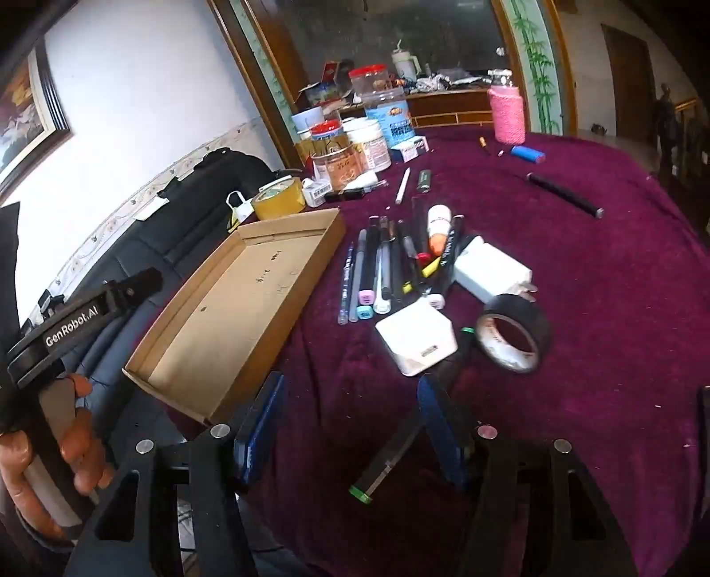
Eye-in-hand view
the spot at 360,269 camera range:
29 cm
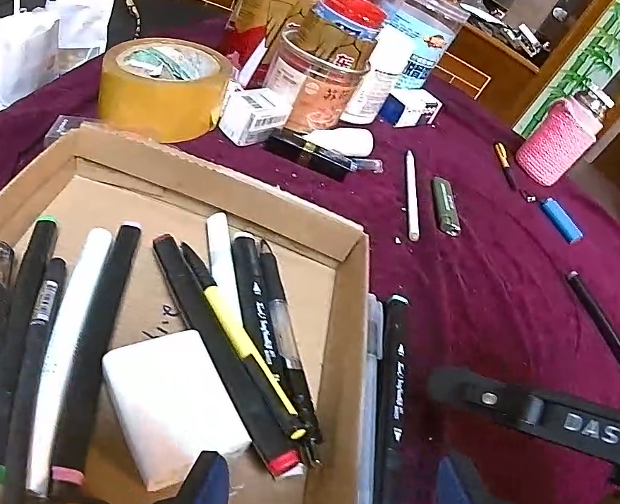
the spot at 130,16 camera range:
102 cm
